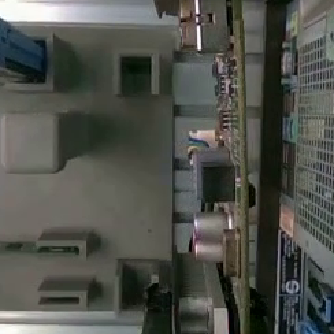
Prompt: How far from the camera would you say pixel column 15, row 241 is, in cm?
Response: about 40.2 centimeters

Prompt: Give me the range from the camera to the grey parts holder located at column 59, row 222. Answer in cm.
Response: about 40.0 centimeters

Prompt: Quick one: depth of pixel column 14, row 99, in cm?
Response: about 39.0 centimeters

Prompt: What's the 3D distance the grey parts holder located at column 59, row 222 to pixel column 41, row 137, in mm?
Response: about 158 millimeters

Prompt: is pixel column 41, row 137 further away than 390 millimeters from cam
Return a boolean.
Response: false

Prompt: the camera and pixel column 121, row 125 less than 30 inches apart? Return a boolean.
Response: true

